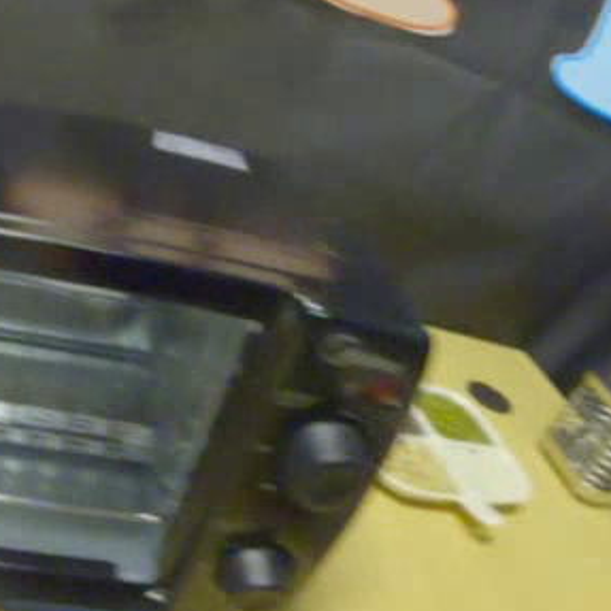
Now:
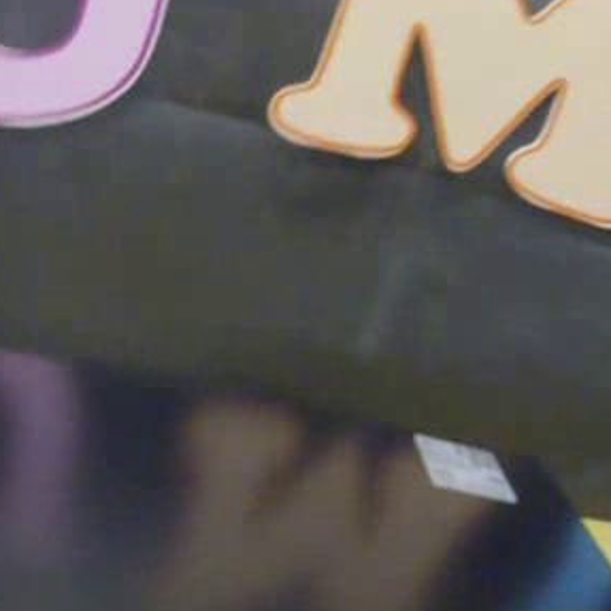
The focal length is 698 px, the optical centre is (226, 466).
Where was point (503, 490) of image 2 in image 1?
[236, 163]
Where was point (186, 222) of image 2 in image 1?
[7, 36]
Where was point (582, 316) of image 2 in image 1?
[397, 114]
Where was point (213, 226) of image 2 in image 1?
[32, 38]
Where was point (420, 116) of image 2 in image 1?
out of view
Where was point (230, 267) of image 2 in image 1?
[47, 72]
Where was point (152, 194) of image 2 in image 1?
out of view
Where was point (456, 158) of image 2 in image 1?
out of view
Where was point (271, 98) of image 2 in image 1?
out of view
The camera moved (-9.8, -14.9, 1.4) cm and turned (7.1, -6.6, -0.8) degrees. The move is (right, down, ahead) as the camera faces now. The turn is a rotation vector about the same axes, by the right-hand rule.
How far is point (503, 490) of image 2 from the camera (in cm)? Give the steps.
In image 1: (236, 163)
Lens distortion: too large to triangulate
Depth ≈ 33.1 cm
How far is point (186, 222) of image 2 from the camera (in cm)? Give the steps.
In image 1: (7, 36)
Lens distortion: too large to triangulate
Depth ≈ 55.2 cm
